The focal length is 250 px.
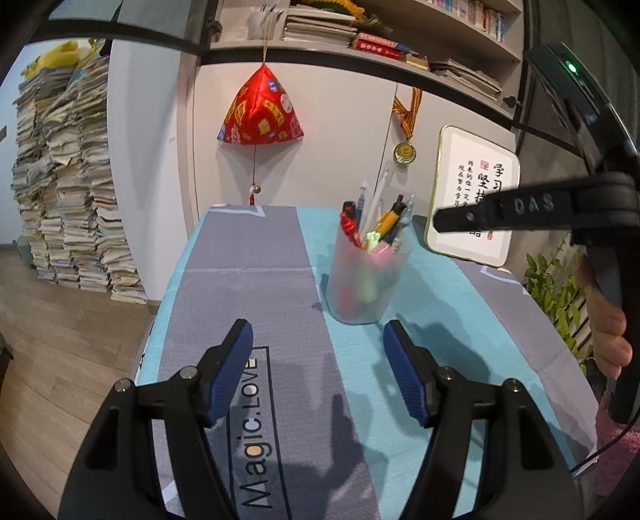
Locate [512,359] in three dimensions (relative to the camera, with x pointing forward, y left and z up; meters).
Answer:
(0.223, -0.244, -0.125)

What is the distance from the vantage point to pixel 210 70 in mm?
415

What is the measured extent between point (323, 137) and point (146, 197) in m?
0.51

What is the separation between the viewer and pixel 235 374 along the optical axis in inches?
3.35

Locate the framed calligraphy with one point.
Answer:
[475,196]

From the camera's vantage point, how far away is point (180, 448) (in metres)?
0.04

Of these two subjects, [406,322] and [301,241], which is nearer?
[406,322]

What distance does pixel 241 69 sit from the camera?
43.1 centimetres

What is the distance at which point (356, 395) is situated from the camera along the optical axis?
187 millimetres

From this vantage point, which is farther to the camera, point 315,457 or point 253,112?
point 253,112

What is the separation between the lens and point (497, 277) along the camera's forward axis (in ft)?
1.21

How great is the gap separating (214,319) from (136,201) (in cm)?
55.1

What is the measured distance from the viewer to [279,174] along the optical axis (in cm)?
62.1

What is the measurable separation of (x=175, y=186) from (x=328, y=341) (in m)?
0.55

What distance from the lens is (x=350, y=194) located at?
685 millimetres

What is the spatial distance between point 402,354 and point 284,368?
14.5 centimetres

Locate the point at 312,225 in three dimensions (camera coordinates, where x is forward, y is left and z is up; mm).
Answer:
(414, 15, 60)

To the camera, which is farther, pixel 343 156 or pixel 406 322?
pixel 343 156
